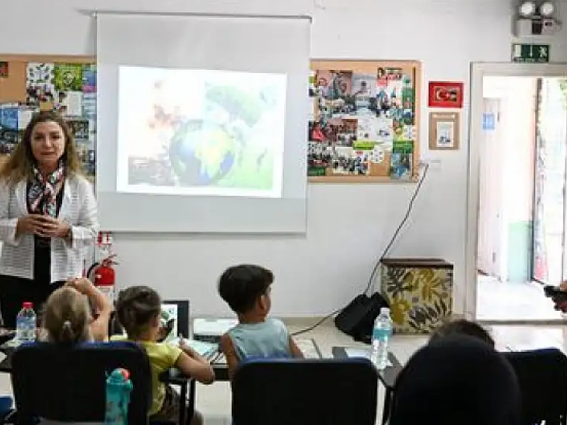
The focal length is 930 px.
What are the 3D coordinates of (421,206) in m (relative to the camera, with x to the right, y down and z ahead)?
(1.04, -0.05, 7.02)

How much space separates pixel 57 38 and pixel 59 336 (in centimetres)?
425

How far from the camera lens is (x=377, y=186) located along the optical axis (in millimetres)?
6973

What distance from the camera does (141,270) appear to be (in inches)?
271

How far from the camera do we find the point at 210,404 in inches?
192

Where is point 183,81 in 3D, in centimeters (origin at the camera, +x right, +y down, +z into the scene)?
(-73, -95, 675)

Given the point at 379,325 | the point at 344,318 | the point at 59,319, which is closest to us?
the point at 59,319

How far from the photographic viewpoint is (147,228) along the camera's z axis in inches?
268

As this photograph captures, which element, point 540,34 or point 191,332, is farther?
point 540,34

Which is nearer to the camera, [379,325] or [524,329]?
[379,325]

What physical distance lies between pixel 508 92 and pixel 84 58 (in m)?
4.44

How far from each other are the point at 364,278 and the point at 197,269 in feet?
4.13

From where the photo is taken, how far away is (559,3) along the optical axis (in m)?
6.92

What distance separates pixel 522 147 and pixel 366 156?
2.78 meters

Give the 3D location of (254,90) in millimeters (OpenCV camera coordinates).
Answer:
(-212, -895, 6783)

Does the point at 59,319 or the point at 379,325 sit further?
the point at 379,325

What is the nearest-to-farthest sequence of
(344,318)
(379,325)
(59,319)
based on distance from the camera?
(59,319), (379,325), (344,318)

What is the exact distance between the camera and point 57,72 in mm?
6688

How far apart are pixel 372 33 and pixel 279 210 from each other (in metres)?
1.49

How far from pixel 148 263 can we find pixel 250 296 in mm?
3794

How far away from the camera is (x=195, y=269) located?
6.89 m

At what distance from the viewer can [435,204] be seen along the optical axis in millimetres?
7033

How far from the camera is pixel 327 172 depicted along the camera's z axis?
6.92 m
